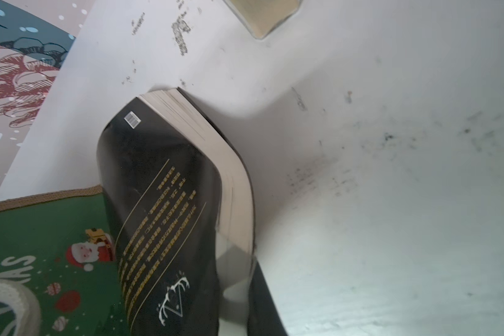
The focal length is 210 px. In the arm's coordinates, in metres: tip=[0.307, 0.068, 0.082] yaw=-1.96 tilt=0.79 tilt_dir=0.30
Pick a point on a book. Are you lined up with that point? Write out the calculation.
Book: pixel (163, 200)
Where the gripper would land if it went straight down: (284, 236)
Offset right in the image ≈ -0.066 m
Offset up in the image ≈ 0.025 m
Image right, in the arm's axes = (cos(yaw), sin(yaw)) = (cos(-1.96), sin(-1.96)) = (-0.379, -0.925)
Image up, in the arm's axes = (-sin(yaw), cos(yaw)) = (0.925, -0.379)
Move = offset right × image right + offset up × image up = -0.066 × (-0.379, -0.925) + 0.025 × (0.925, -0.379) = (0.048, 0.052) m
Target = tip + move = (0.307, 0.068) + (0.048, 0.052) = (0.355, 0.120) m
Distance to move = √(0.048² + 0.052²) = 0.071 m
Lined up (within 0.02 m)? 0.071 ≥ 0.02, so no
